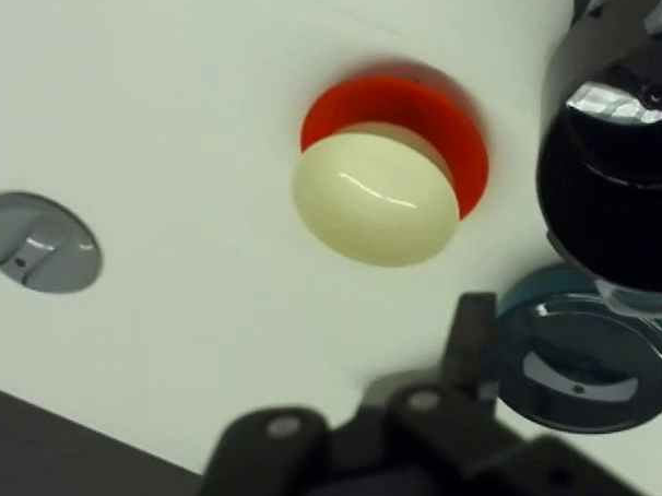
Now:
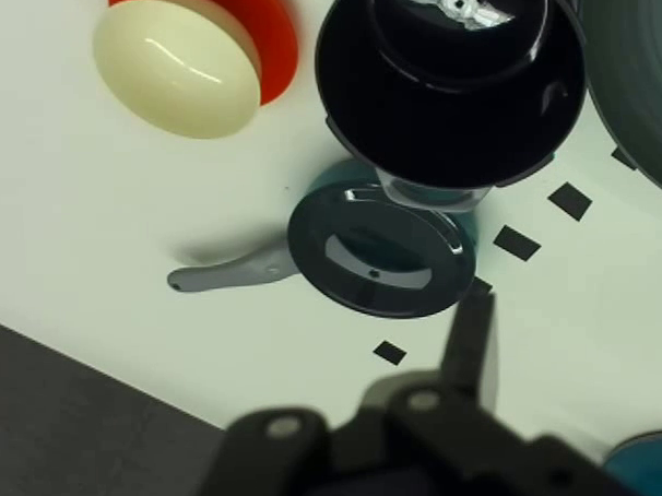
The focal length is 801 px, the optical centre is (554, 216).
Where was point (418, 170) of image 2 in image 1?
[639, 277]
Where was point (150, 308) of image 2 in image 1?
hidden
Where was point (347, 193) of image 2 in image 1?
[539, 308]
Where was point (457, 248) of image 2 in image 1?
out of view
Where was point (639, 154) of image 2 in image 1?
out of view
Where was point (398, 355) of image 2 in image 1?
hidden
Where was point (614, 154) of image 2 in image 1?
out of view
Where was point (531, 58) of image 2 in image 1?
out of view
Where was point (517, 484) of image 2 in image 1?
on the gripper
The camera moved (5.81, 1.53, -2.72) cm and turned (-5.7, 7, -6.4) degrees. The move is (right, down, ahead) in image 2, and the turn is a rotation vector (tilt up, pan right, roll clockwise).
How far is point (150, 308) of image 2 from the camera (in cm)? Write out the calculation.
Same point in image 1: hidden, so can't triangulate
Depth by eye ≈ 57.3 cm
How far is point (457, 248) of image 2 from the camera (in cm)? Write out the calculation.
Same point in image 1: out of view, so can't triangulate
Depth by eye ≈ 47.3 cm
